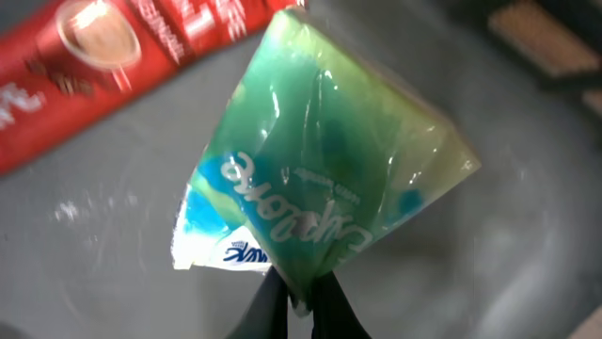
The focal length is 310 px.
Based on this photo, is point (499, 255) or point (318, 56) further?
point (499, 255)

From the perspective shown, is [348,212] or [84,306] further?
[84,306]

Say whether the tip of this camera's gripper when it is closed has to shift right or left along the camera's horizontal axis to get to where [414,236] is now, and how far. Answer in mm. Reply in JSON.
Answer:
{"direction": "right", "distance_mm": 42}

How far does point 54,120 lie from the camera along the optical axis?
0.087 meters

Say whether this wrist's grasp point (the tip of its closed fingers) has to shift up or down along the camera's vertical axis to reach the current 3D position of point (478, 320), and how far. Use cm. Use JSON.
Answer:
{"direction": "down", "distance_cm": 2.6}

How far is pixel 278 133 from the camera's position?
0.073 m

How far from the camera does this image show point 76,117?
88mm

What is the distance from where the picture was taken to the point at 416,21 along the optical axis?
3.37 inches

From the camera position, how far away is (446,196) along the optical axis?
0.107 metres

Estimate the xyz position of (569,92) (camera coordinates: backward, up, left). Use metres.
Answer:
(-0.082, 0.021, -0.073)

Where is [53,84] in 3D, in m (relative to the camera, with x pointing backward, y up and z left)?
(-0.081, 0.023, 0.067)

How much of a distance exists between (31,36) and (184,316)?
0.101 meters

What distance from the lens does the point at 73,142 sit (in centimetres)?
9.7

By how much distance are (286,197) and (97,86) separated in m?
0.062

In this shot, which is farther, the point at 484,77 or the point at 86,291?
the point at 86,291

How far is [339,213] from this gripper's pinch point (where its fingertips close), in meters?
0.031

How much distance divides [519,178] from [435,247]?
3.7 centimetres

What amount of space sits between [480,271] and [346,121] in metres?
0.085

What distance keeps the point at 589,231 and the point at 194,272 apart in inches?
5.45

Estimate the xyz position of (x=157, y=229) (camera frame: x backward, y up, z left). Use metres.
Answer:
(-0.106, -0.020, 0.050)

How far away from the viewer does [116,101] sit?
0.293 feet

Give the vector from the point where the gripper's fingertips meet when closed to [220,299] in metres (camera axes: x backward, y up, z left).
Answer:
(-0.019, -0.015, 0.029)

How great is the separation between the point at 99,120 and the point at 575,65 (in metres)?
0.130

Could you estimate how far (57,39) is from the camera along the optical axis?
0.076m

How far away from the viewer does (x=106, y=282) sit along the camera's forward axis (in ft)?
0.363
